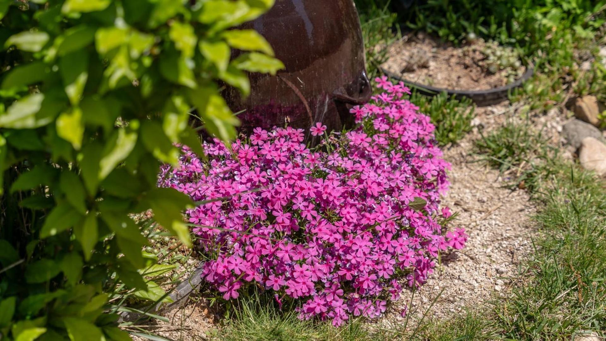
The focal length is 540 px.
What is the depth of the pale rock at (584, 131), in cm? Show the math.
Edges: (561, 134), (602, 134)
Actual span ≈ 31.0 cm
Span in pixels = 602 − 561 = 41 px
Depth = focal length × actual span ÷ span in pixels = 540 × 31.0 ÷ 41 = 408.3 cm
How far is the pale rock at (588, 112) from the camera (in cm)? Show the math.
Edges: (592, 95), (592, 125)
Actual span ≈ 23.4 cm
Span in pixels = 125 − 95 = 30 px
Depth = focal length × actual span ÷ span in pixels = 540 × 23.4 ÷ 30 = 421.2 cm
